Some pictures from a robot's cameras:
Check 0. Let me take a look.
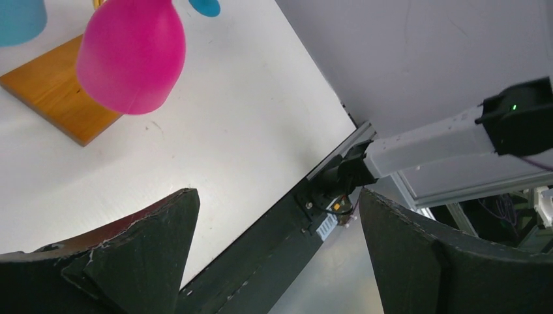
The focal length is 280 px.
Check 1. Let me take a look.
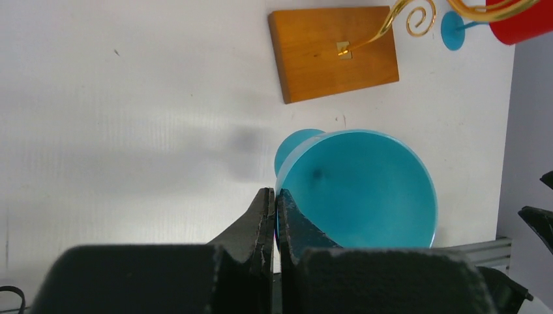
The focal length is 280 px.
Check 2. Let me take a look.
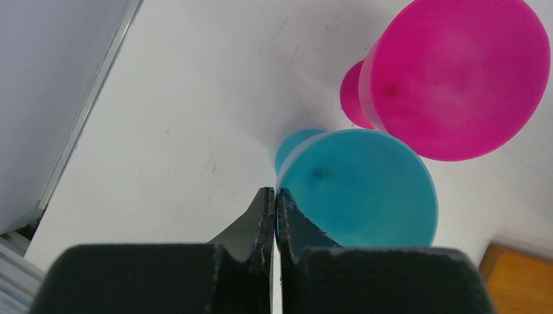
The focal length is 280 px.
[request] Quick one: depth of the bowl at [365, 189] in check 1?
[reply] 6.7 inches
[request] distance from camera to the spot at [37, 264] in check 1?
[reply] 11.5 inches
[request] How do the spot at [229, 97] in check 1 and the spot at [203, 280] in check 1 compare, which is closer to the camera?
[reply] the spot at [203, 280] in check 1
